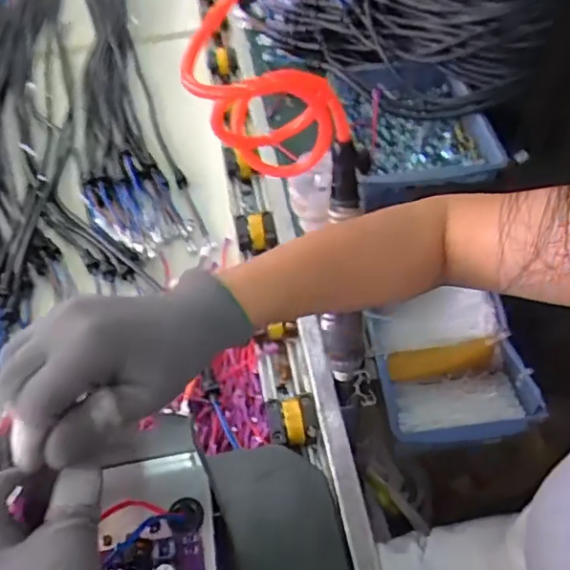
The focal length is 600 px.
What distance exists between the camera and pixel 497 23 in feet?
2.477

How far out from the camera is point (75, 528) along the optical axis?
29.3 centimetres

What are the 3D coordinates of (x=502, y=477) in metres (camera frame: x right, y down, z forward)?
(0.450, 0.398, 1.245)

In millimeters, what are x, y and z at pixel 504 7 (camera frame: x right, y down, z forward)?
(275, -349, 756)

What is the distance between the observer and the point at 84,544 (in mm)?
289

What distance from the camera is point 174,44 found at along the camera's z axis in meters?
1.274

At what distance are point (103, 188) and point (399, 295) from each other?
607 millimetres

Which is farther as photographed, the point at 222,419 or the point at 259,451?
the point at 222,419

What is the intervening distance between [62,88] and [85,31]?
21.7 cm

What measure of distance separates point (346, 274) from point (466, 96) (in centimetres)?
46.1

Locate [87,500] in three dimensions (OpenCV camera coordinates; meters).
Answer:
(-0.101, 0.111, 0.309)

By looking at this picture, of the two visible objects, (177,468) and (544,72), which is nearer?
(177,468)

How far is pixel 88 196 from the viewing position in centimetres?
91.0

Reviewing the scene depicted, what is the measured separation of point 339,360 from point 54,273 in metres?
0.460

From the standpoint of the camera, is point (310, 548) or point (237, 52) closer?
point (310, 548)

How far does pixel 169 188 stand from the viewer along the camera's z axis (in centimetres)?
91.4

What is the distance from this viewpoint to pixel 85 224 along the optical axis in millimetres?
882

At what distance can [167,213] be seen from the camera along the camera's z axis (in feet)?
2.926

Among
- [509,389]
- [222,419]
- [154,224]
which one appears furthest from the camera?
[154,224]

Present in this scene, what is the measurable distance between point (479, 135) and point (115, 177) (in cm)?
53.2

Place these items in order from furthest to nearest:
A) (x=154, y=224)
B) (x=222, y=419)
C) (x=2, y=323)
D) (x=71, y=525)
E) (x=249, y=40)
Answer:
(x=249, y=40) → (x=154, y=224) → (x=2, y=323) → (x=222, y=419) → (x=71, y=525)

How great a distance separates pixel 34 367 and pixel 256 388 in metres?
0.393

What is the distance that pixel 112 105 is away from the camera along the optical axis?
105.9 centimetres
